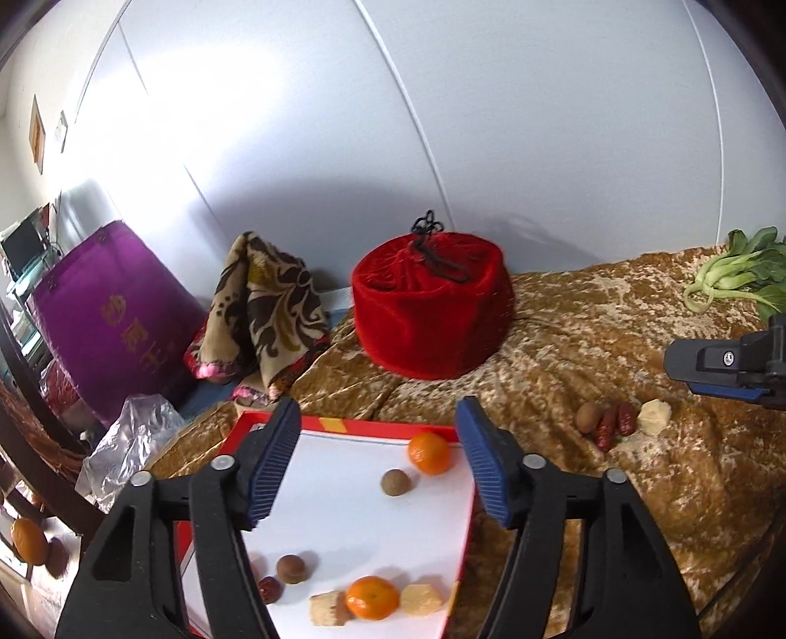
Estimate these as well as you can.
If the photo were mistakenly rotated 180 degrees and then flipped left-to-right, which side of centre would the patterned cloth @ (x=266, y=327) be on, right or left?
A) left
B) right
A)
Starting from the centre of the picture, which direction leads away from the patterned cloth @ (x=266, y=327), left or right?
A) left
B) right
B)
